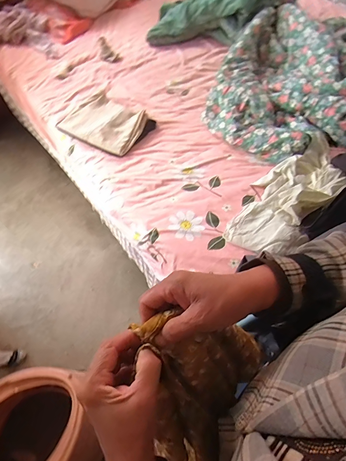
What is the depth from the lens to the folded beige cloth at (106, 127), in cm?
136.8
